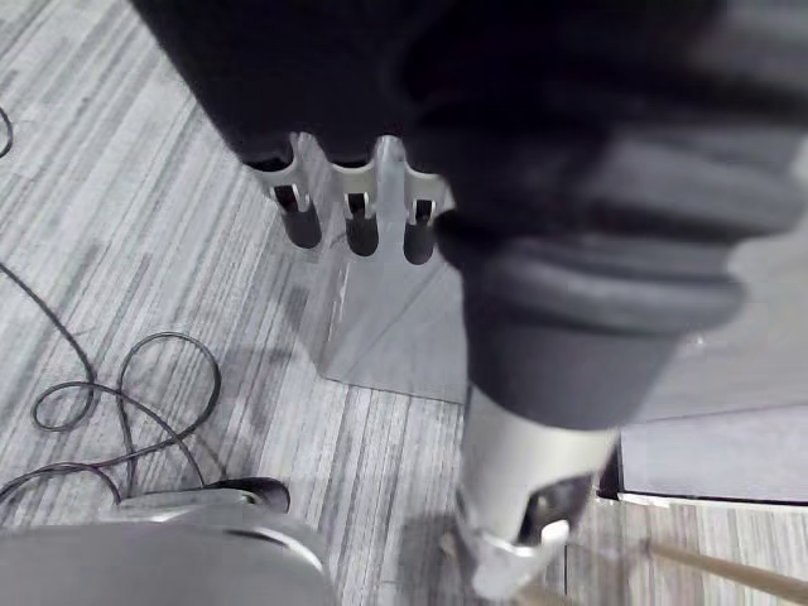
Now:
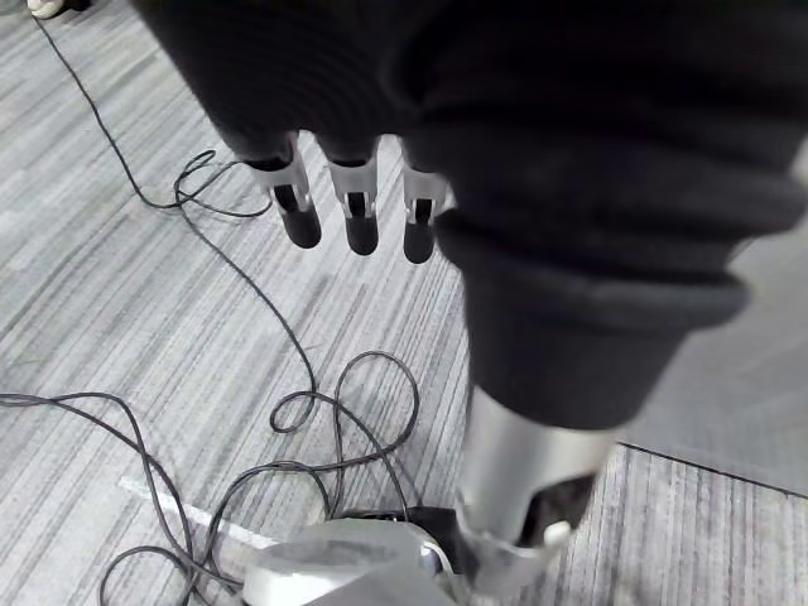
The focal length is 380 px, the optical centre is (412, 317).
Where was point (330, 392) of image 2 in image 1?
[111, 381]
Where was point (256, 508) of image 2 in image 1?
[34, 514]
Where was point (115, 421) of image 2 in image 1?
out of view
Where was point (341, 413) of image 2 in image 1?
[127, 402]
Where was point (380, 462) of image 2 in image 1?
[178, 446]
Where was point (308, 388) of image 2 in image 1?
[83, 379]
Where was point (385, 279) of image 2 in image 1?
[174, 249]
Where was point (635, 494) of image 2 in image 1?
[412, 431]
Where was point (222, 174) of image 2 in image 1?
out of view
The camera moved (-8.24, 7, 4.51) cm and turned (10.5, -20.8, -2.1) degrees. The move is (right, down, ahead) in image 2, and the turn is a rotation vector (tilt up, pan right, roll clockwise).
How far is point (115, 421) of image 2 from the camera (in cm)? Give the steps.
Same point in image 1: out of view, so can't triangulate
Depth by eye: about 54.7 cm
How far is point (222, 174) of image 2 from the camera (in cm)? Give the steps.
Same point in image 1: out of view, so can't triangulate
Depth by eye: about 79.6 cm
